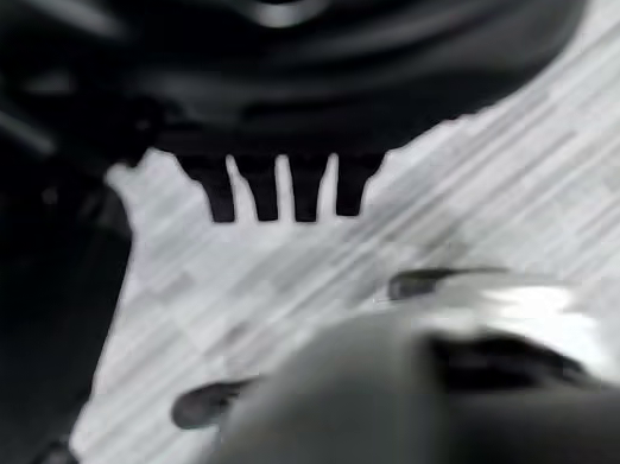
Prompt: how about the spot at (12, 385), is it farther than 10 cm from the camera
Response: no

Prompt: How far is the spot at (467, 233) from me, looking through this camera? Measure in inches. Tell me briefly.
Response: Measured from the camera, the spot at (467, 233) is 23.1 in away.

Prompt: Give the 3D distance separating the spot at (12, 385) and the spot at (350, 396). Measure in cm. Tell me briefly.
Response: Measured point to point, the spot at (12, 385) and the spot at (350, 396) are 9.0 cm apart.

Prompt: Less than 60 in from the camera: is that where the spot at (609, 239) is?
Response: yes

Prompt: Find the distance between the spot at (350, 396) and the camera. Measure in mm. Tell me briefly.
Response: The distance from the camera to the spot at (350, 396) is 116 mm.

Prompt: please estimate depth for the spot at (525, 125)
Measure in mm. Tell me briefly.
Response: The distance from the camera to the spot at (525, 125) is 594 mm.

